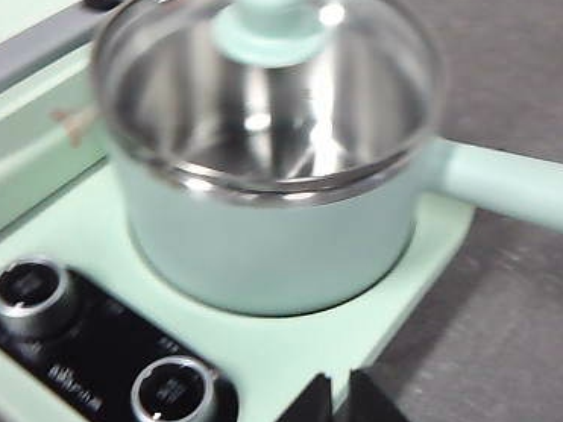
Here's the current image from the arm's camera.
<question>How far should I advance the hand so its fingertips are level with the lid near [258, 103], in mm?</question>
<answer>Approx. 242 mm.</answer>
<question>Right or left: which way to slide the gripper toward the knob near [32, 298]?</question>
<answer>Left.</answer>
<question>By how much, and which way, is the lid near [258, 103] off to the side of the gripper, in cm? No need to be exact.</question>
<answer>Left by 4 cm.</answer>
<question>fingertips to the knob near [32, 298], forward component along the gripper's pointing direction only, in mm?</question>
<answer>Approx. 165 mm.</answer>
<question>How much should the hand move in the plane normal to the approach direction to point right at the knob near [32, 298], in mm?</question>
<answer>Left by 133 mm; down by 64 mm.</answer>
